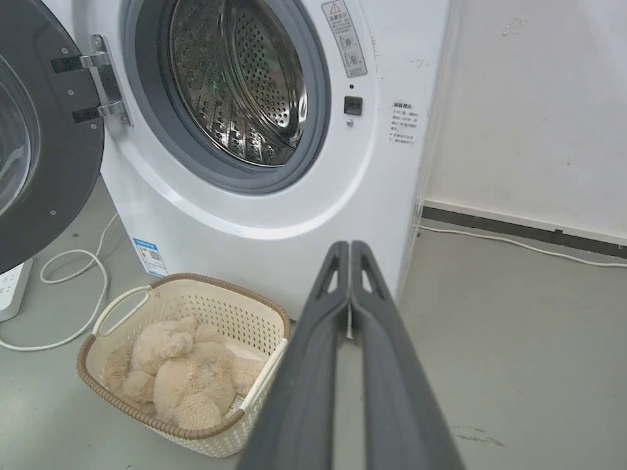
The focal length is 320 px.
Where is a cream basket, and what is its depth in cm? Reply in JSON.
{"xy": [249, 318], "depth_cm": 60.9}
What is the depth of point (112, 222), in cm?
101.5
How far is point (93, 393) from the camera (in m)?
0.576
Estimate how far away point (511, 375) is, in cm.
62.5
